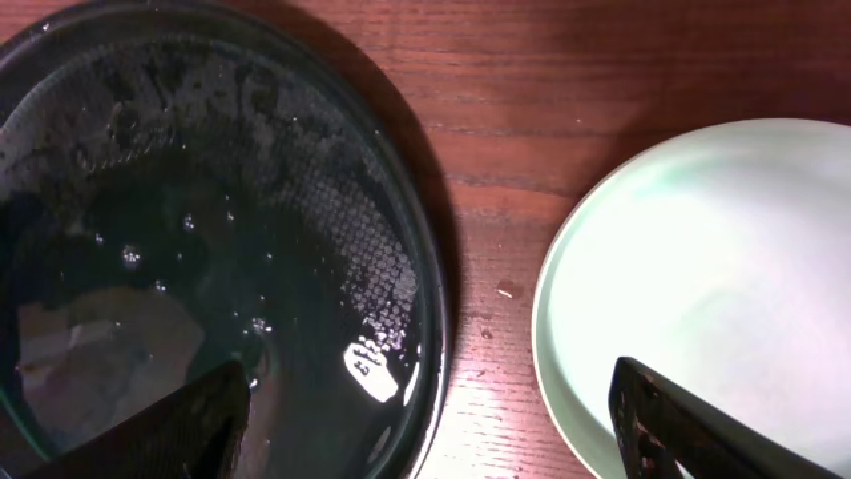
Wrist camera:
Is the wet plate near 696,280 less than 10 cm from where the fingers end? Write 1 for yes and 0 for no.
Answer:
0
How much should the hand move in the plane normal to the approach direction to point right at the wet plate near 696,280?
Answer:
13.3 cm right; 3.4 cm down
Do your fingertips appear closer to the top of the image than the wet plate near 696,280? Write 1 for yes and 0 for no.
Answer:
0
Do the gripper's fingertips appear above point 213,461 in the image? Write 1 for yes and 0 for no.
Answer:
1
